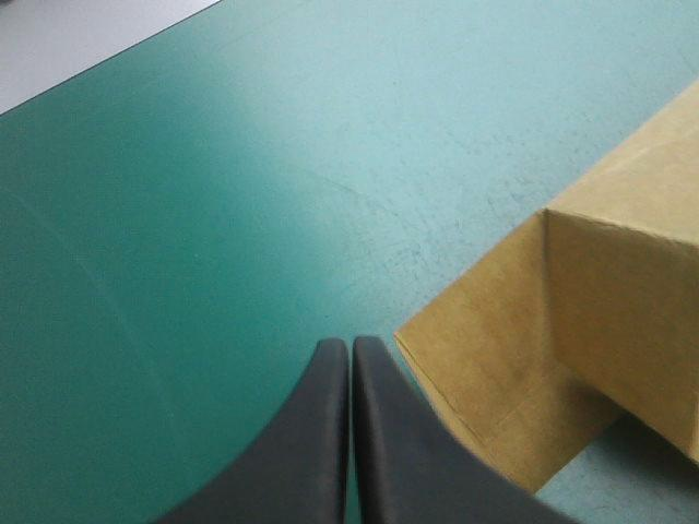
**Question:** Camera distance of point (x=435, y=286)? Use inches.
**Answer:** 16.3 inches

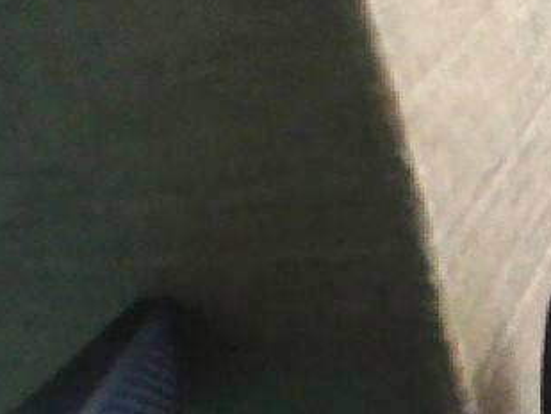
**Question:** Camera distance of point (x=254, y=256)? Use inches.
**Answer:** 4.4 inches

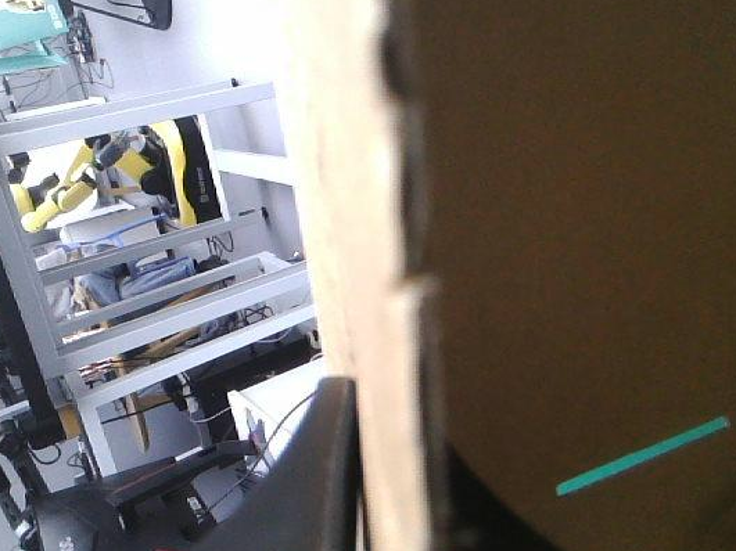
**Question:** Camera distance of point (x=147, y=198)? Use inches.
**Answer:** 146.0 inches

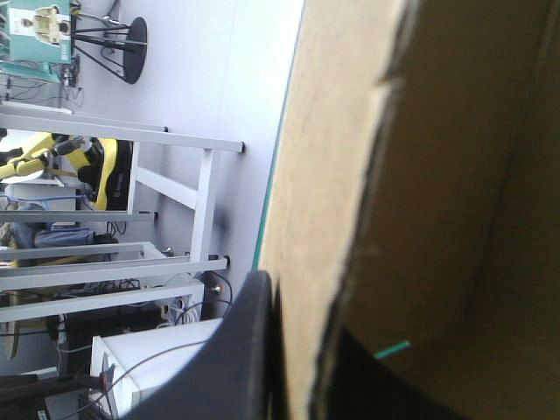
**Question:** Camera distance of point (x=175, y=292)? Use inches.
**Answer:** 76.8 inches

